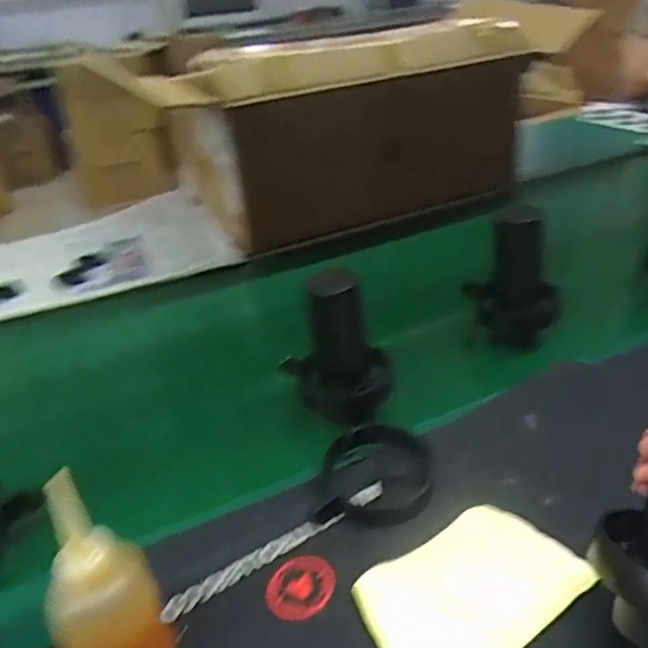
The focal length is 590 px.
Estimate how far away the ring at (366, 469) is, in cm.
52.3
